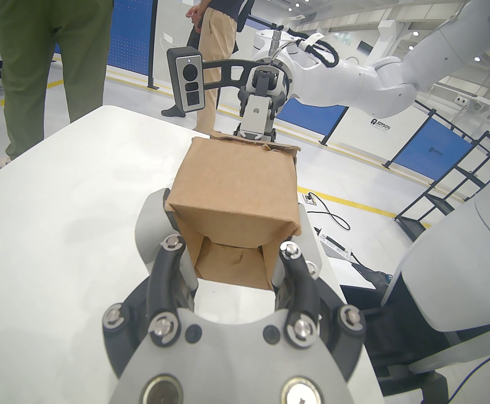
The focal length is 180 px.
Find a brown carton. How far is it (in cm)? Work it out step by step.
Pixel: (232, 199)
Edges: (167, 197), (299, 221)
Apparent span = √((299 − 167)² + (221 − 197)²) = 134 px
Physical span ≈ 7.5 cm
Distance from the camera = focal length × physical span / apparent span = 180 × 7.5 / 134 = 10.1 cm
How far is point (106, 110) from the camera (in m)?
0.490
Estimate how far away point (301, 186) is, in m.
1.921
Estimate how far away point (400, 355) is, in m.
0.487
